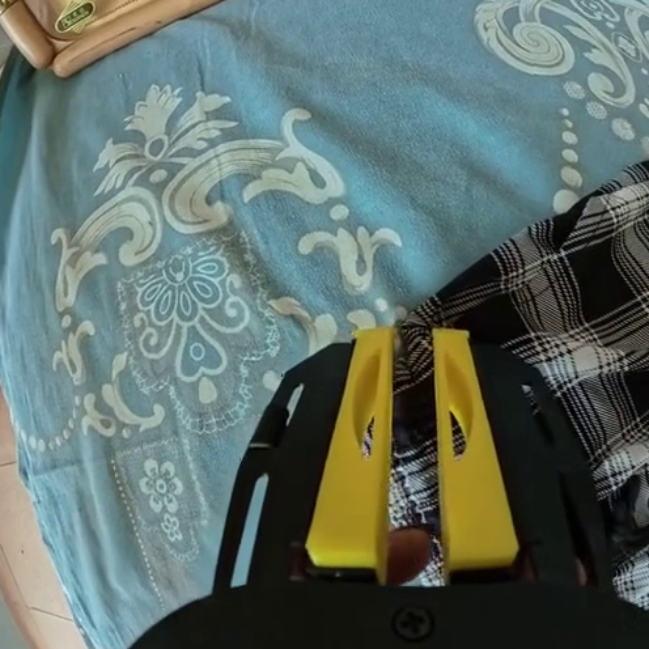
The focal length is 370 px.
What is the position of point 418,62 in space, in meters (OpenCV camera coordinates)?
(0.060, -0.203, 0.237)

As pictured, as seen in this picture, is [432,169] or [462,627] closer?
[462,627]

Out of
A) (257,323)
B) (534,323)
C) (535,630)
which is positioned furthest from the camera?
(257,323)

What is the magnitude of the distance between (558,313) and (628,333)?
0.164ft

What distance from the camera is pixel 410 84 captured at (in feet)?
0.77

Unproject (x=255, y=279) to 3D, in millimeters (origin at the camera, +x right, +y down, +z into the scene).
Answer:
(-46, -30, 244)

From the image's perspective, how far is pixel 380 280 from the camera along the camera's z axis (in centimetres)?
22.3

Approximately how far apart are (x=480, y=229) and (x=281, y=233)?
129 millimetres

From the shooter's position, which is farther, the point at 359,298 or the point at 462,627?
the point at 359,298

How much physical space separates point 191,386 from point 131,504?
0.11 metres

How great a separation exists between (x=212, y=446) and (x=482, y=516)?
21.1 cm

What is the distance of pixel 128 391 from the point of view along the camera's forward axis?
0.855 feet

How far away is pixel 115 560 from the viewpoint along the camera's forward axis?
25.1 centimetres

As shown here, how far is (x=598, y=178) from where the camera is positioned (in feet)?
0.64

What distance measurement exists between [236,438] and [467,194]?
21.8 cm

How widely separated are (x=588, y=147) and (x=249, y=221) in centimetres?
24.6

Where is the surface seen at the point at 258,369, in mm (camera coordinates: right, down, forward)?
(-43, 28, 236)

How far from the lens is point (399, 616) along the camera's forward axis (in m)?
0.04

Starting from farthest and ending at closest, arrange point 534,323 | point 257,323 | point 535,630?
point 257,323 > point 534,323 > point 535,630

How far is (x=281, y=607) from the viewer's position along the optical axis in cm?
4.9

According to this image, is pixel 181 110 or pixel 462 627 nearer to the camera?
pixel 462 627

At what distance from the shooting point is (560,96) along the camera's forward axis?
0.680 feet

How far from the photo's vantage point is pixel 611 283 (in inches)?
6.92
